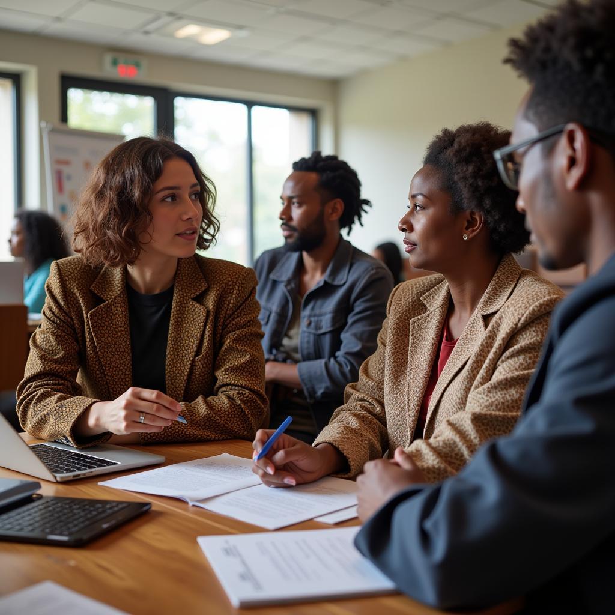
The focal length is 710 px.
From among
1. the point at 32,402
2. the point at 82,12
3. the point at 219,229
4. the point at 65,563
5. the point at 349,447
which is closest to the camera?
the point at 65,563

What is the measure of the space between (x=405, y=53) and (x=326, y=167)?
433cm

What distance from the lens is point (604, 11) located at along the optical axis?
80cm

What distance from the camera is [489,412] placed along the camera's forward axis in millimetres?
1187

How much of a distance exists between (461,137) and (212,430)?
34.0 inches

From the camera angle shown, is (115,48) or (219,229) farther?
(115,48)

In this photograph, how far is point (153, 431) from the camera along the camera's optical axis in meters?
1.47

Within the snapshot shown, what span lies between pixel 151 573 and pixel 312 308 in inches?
71.1

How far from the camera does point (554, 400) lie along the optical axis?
0.72m

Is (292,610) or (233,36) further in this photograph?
(233,36)

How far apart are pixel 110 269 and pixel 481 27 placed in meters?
5.15

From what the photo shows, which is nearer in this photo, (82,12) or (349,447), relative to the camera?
(349,447)

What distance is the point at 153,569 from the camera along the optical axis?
2.95 feet

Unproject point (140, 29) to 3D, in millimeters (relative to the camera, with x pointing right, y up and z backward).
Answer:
(-1390, 2321, -5891)

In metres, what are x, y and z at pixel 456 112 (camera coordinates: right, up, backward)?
(1.39, 1.83, -6.62)

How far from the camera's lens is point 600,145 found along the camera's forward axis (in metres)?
0.80

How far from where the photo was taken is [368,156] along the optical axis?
7.52m

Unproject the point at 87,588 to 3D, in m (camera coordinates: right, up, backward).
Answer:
(-0.26, -0.34, -0.84)

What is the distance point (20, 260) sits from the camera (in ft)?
16.1

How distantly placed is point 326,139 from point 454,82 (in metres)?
1.81

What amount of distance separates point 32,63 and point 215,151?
193 centimetres

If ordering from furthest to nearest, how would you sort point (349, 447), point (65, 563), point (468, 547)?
point (349, 447)
point (65, 563)
point (468, 547)

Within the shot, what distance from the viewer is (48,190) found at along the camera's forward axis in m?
5.93
